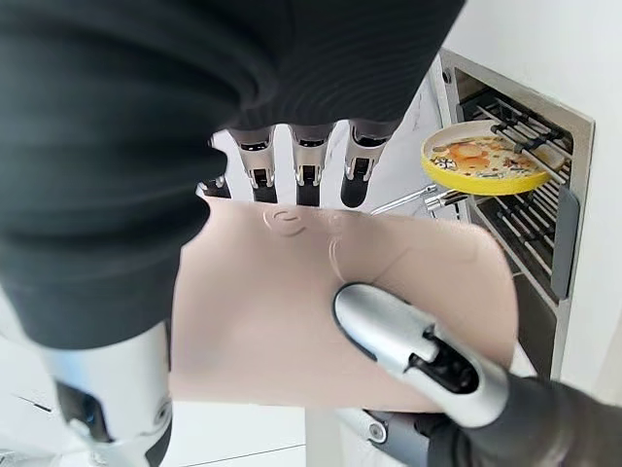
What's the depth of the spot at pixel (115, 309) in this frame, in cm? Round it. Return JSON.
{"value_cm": 6}

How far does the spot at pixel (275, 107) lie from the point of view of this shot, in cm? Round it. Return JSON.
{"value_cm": 8}

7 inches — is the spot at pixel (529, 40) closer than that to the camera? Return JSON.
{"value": false}

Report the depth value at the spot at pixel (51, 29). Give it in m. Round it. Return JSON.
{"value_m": 0.04}

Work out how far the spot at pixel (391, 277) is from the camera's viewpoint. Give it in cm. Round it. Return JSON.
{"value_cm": 10}

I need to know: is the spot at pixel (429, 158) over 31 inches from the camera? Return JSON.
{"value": false}

